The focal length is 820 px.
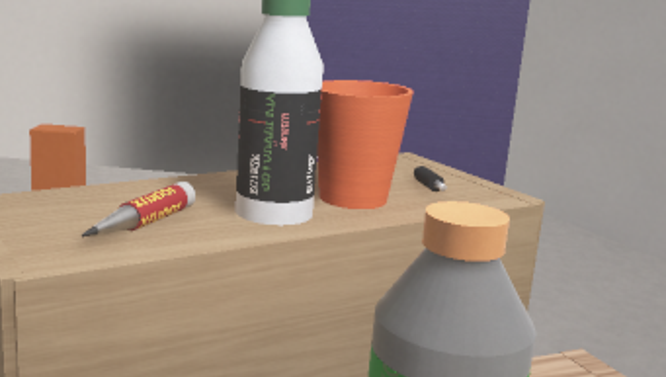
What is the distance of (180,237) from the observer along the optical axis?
487 mm

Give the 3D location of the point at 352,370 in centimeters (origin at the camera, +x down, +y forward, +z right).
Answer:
(12.2, 55.6, 1.2)

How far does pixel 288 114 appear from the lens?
50.4 centimetres

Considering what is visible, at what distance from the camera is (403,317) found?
311mm

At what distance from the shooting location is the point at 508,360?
30.5cm

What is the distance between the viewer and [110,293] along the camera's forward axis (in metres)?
0.437

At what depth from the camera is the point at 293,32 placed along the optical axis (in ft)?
1.641

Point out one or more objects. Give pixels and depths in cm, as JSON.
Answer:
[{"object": "bottle", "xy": [280, 114], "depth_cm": 50.3}, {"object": "marker", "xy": [147, 209], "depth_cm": 49.1}, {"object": "cup", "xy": [360, 141], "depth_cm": 54.9}]

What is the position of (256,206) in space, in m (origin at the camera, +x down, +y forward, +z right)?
(0.011, 0.522, -0.049)

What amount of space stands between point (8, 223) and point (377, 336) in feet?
0.898

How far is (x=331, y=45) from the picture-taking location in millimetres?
1826

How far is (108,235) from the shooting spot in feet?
1.574
